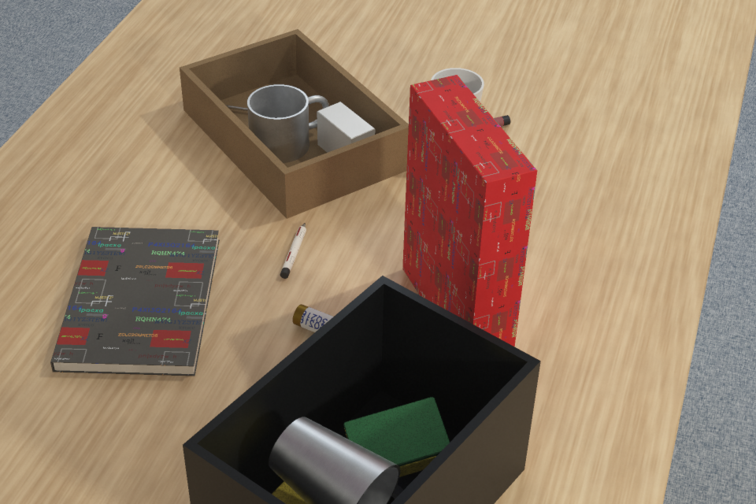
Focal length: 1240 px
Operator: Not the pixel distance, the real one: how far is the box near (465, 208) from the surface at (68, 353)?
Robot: 1.6 feet
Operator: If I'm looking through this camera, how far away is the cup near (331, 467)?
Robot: 3.8 feet
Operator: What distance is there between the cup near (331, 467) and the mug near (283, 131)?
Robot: 2.2 feet
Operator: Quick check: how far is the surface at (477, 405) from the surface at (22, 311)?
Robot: 1.9 feet
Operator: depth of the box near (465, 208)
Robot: 4.4 feet
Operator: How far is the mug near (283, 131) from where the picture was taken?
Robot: 5.6 feet
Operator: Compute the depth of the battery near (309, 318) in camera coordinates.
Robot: 4.9 feet
